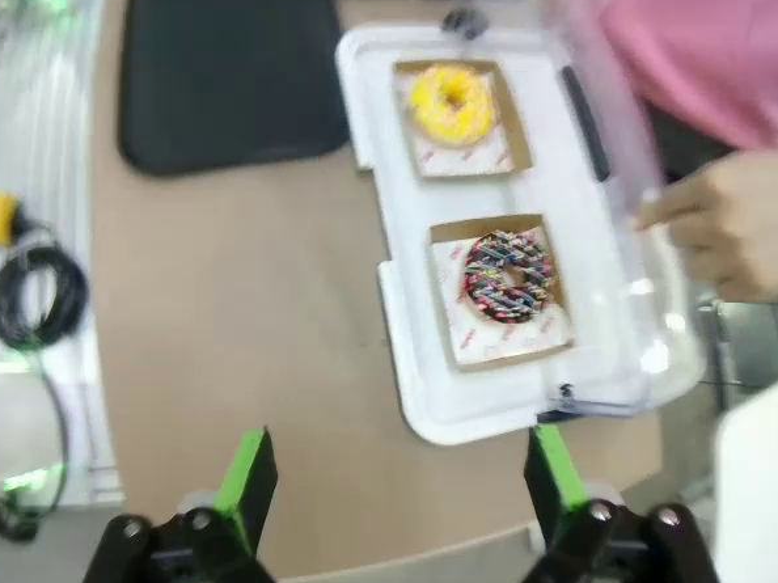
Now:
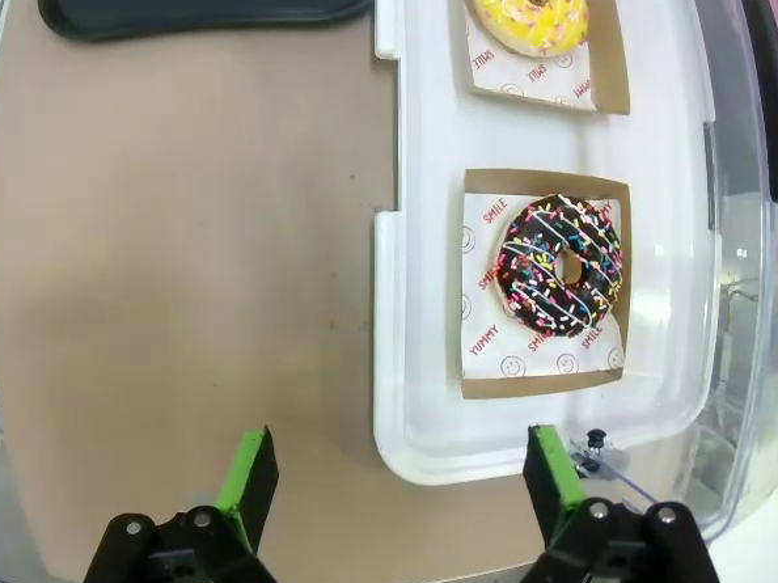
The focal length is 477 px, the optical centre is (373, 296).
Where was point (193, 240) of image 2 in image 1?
[259, 303]
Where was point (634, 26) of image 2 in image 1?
[527, 107]
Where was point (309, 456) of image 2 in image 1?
[361, 442]
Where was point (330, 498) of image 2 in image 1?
[381, 474]
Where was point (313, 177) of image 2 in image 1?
[333, 251]
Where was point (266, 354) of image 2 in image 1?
[320, 372]
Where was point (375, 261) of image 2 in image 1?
[383, 297]
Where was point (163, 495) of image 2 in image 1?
hidden
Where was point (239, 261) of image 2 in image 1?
[292, 312]
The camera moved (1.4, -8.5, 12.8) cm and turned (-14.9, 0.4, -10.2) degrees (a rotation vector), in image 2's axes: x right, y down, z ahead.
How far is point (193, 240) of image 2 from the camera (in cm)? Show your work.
Same point in image 1: (259, 303)
Lens distortion: too large to triangulate
Depth by eye ≈ 27.2 cm
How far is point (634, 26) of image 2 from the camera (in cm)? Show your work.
Same point in image 1: (527, 107)
Lens distortion: too large to triangulate
Depth by eye ≈ 26.7 cm
